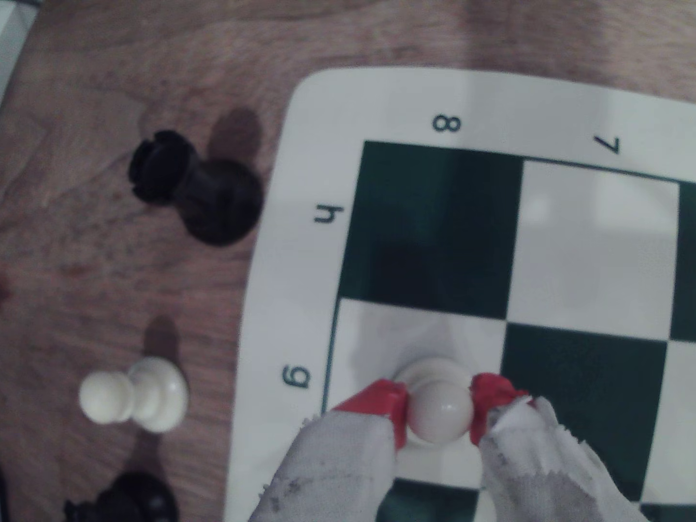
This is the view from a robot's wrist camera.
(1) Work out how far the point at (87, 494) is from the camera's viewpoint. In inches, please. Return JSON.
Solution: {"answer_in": 5.7}
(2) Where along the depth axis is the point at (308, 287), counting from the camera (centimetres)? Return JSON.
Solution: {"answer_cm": 13.7}
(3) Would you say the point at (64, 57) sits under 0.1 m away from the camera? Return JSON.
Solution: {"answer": false}
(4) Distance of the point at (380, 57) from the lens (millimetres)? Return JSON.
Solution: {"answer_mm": 144}
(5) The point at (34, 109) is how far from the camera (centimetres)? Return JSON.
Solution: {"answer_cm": 17.4}
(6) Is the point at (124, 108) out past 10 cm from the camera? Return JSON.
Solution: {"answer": true}
